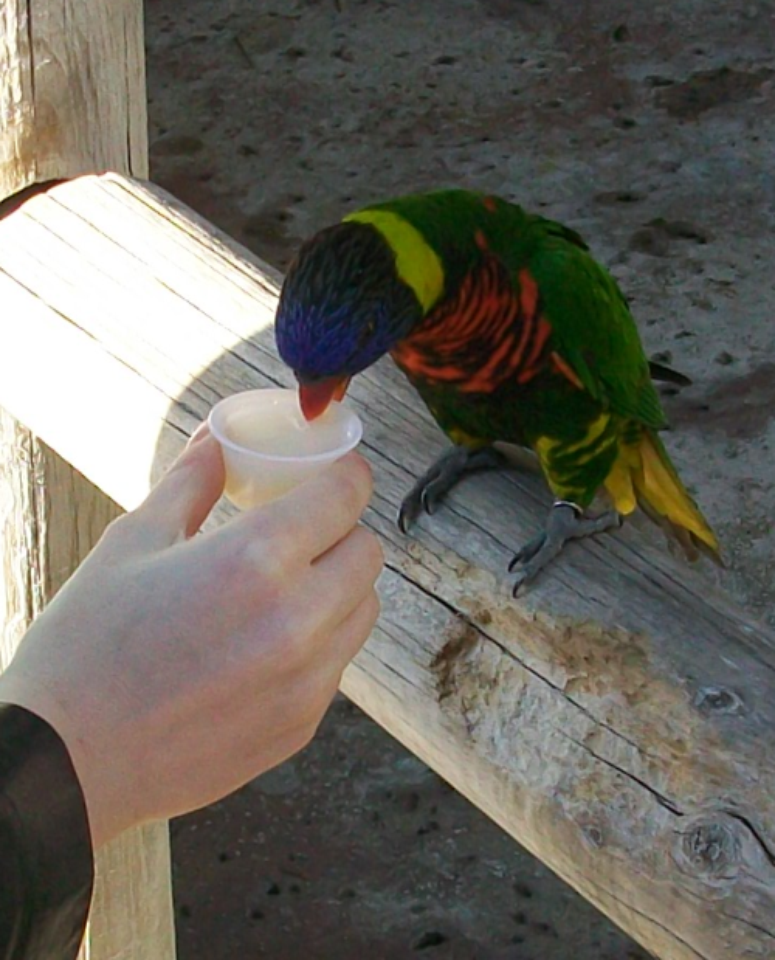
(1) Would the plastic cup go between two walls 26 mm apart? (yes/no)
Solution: no
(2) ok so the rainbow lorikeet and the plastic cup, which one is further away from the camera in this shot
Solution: rainbow lorikeet
